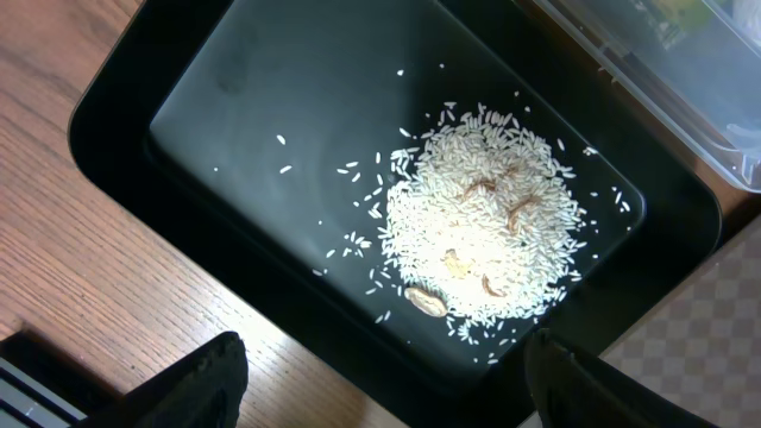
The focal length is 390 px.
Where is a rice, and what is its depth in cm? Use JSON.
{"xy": [484, 208], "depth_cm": 21.2}
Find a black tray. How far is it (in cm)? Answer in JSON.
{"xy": [291, 76], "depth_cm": 20.7}
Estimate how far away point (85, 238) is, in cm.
23.5
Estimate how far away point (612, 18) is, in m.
0.188
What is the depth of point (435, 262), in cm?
22.3
